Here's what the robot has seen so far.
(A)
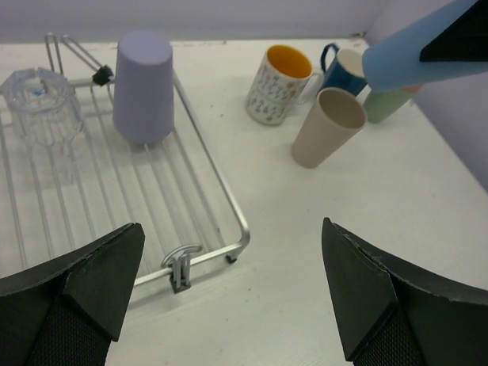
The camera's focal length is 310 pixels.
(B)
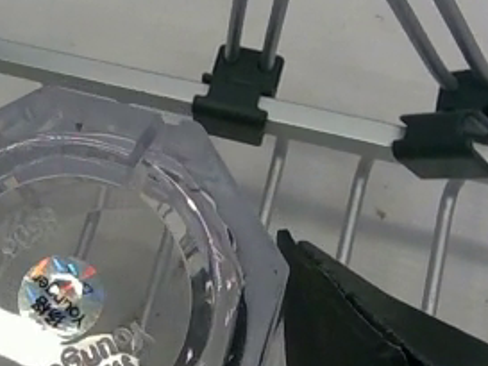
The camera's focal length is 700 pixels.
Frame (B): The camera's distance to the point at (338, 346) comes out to 12 centimeters.
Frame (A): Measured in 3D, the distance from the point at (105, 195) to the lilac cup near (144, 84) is 17 centimeters.
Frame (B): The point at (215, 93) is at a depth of 18 centimeters.
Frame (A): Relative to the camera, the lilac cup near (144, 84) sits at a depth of 36 centimeters.
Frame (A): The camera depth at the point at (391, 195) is 59 centimeters.
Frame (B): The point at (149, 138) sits 13 centimeters from the camera.
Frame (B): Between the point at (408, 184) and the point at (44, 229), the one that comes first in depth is the point at (44, 229).
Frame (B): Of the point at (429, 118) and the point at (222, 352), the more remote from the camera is the point at (429, 118).
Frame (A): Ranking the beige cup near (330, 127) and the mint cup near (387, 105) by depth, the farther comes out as the mint cup.
